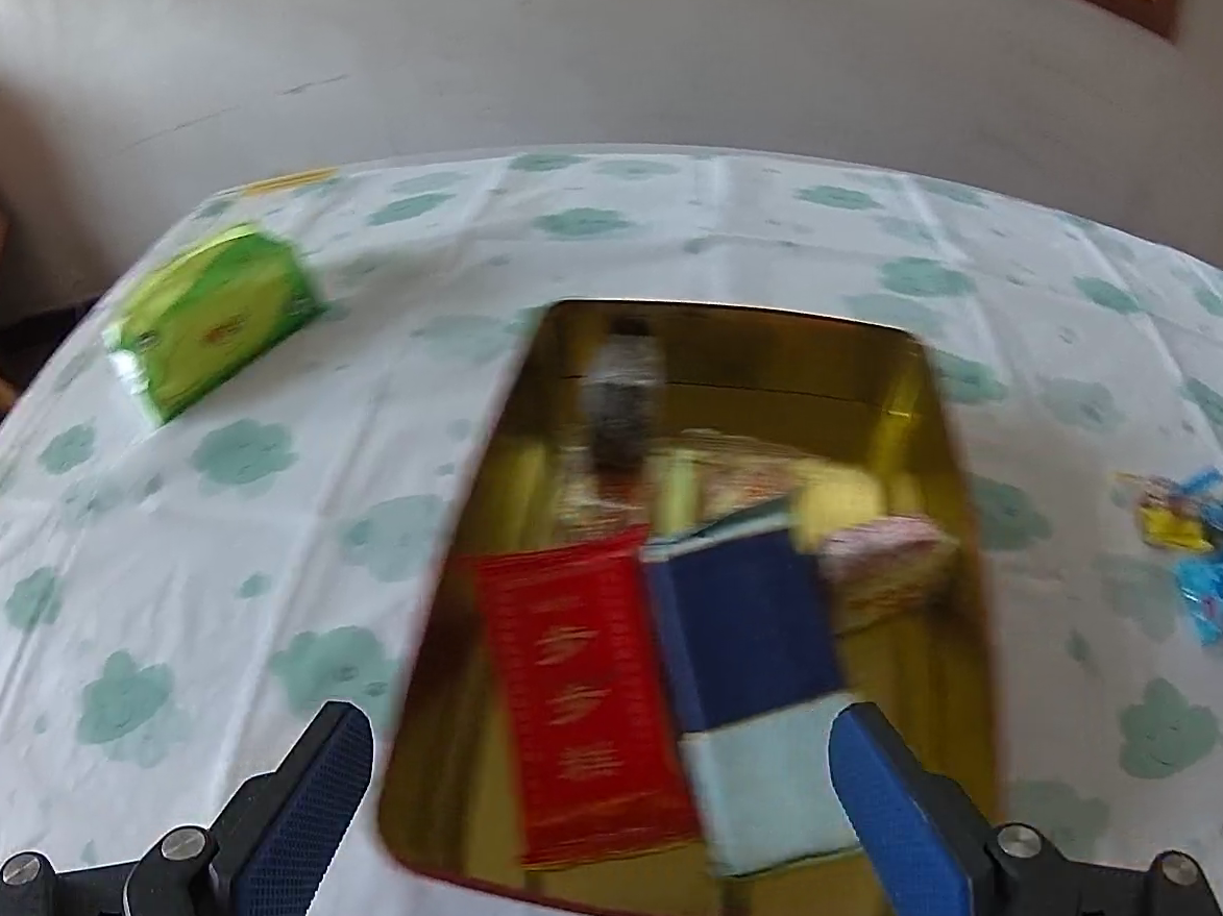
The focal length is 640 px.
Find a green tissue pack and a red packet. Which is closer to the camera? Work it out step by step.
Green tissue pack: at (196, 319), depth ≈ 31.4 cm
Red packet: at (566, 620), depth ≈ 20.6 cm
Depths: 20.6 < 31.4
Answer: red packet
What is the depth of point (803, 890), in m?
0.177
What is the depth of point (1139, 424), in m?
0.277
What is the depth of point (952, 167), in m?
0.930
